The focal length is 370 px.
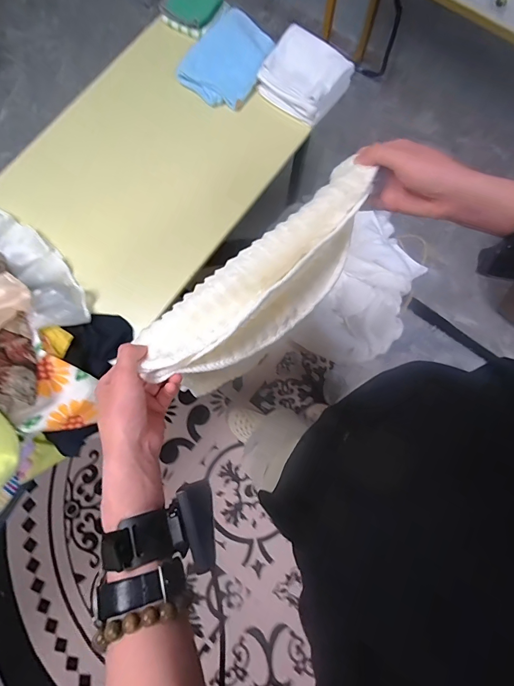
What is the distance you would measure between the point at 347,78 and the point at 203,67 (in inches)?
13.30

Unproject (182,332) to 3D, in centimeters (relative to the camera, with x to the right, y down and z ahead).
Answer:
(-8.1, -1.3, 40.1)

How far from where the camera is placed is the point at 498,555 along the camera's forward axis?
0.321 m

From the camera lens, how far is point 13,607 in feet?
4.425

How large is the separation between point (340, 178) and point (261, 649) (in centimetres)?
152.3

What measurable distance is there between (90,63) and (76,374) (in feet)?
6.662

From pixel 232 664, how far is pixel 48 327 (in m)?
1.293

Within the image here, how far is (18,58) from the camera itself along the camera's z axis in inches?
72.51

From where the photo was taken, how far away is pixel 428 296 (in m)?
1.567

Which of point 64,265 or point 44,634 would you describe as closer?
point 64,265

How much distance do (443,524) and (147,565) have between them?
0.257 meters

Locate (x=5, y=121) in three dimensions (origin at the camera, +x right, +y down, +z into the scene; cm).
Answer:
(-122.4, -107.7, 174.1)

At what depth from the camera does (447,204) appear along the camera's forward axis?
0.382 metres

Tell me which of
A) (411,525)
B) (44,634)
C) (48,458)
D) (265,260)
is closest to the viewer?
(411,525)

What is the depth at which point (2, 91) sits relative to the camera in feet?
5.904

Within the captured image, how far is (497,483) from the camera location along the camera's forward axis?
34.2cm

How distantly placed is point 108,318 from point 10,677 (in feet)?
4.603

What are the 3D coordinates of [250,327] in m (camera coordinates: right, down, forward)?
(-0.007, -0.019, 0.435)

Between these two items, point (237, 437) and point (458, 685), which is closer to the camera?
point (458, 685)

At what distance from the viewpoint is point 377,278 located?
1.010m

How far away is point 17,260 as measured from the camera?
2.499ft

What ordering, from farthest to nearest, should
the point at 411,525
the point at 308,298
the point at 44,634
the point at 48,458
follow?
the point at 44,634, the point at 48,458, the point at 308,298, the point at 411,525

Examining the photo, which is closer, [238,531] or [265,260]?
[265,260]
